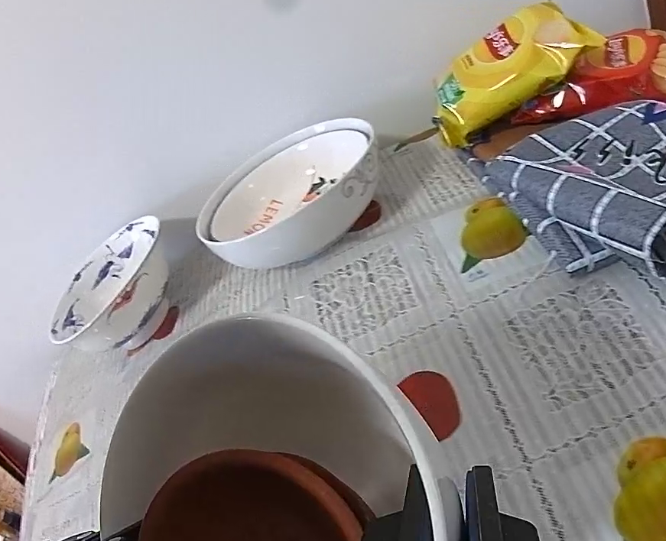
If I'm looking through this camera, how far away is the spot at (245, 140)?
0.550 meters.

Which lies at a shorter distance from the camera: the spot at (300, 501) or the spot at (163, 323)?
The spot at (300, 501).

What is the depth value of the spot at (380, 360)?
0.322 meters.

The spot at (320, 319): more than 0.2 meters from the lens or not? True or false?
True.

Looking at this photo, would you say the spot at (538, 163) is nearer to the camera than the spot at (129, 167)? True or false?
True.

